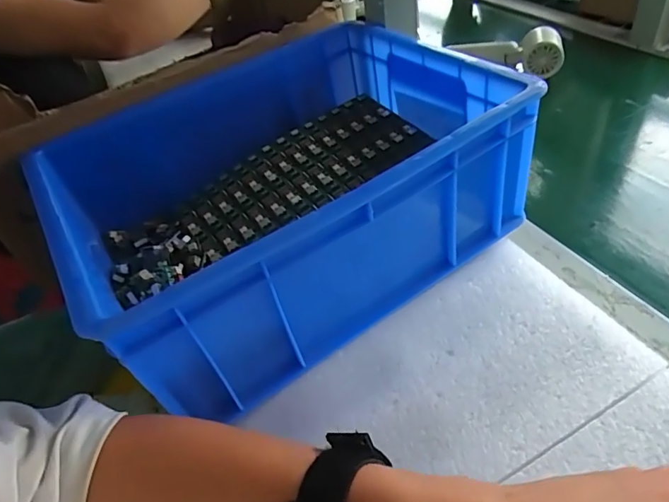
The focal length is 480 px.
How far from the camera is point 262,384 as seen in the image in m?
0.331

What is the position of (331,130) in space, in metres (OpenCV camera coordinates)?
(-0.002, -0.113, 0.451)

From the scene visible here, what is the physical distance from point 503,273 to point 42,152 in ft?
1.279

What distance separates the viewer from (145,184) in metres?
0.454

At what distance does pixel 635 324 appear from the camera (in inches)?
14.03

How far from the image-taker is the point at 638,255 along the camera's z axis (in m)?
0.415

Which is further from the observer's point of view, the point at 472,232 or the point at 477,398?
the point at 472,232

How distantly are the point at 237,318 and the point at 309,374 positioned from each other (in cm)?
8.2

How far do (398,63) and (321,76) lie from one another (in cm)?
8.1

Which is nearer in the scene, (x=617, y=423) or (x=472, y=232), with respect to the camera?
(x=617, y=423)

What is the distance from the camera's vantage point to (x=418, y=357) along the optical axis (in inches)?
13.06

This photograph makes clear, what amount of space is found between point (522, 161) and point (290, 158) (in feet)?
0.652

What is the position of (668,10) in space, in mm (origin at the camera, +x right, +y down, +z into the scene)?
(473, -339, 656)

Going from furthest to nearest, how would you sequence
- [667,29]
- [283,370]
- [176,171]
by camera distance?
[667,29]
[176,171]
[283,370]

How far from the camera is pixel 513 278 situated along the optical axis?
369 mm

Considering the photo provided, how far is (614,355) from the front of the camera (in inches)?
12.01

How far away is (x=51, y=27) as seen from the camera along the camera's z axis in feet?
2.596

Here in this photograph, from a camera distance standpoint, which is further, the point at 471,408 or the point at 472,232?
the point at 472,232

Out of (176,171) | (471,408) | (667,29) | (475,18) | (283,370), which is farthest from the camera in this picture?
(475,18)

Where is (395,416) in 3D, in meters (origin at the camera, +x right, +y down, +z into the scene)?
(0.040, 0.108, 0.305)

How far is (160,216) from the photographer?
464mm

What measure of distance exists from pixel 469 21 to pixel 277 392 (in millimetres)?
1156

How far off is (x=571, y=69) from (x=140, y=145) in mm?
810
